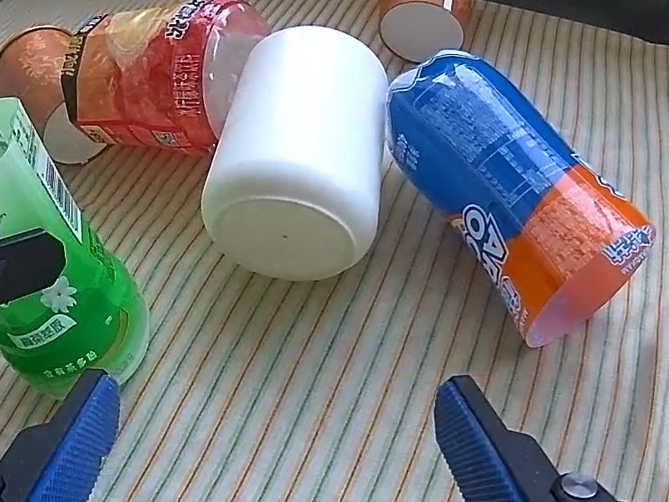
- How wide is the white plastic cup from the gripper's point of view? Use inches.
- 2.5 inches.
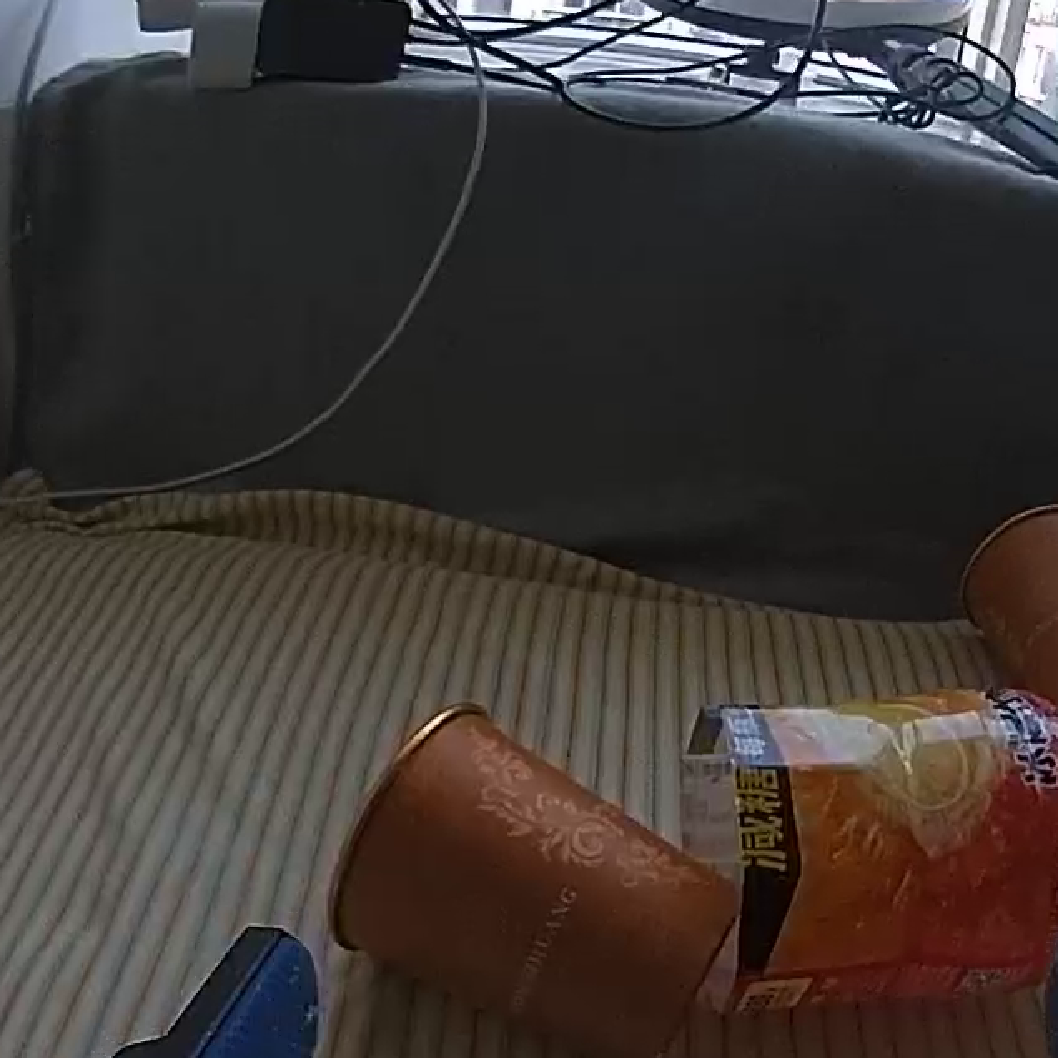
- How wide is the brown paper cup at <493, 877> from the gripper's point of view? Use inches.
- 2.2 inches.
